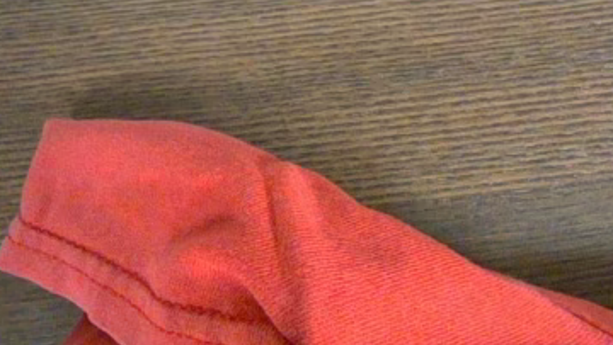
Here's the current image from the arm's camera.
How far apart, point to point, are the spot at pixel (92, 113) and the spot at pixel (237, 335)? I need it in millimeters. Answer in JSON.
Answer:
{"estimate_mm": 89}
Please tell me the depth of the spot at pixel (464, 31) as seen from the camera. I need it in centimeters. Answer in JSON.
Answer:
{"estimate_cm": 16.7}
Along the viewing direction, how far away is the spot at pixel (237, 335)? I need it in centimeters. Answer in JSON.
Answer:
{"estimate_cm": 11.3}
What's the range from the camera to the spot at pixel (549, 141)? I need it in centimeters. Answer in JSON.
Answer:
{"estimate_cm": 16.2}
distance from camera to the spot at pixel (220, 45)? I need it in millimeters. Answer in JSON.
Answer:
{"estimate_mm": 168}
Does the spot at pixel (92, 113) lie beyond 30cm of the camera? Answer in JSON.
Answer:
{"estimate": false}
